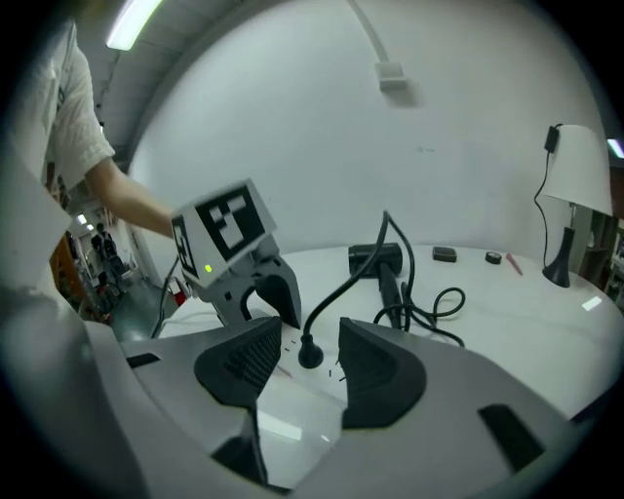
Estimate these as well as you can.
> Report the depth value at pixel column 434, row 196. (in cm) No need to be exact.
38 centimetres, roughly.
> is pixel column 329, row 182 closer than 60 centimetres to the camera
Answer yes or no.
yes
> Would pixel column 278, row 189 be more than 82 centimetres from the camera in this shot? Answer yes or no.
no
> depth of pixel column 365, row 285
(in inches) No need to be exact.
Somewhere near 12 inches.
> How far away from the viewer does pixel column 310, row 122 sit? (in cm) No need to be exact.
Close to 42 centimetres.
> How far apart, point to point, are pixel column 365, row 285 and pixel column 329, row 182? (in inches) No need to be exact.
Around 14 inches.
